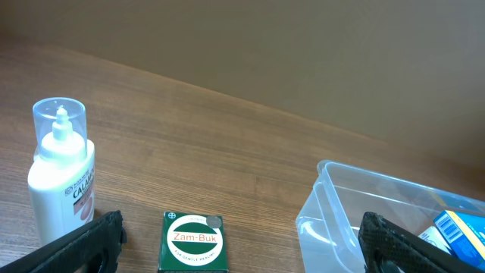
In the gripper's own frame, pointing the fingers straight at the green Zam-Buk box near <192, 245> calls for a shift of 1.9 inches left and 4.9 inches down.
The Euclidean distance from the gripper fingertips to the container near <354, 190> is 10.5 inches.
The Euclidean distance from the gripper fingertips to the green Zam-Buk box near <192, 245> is 6.5 inches.
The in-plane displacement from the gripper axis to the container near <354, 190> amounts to 5.7 inches right and 5.1 inches down.
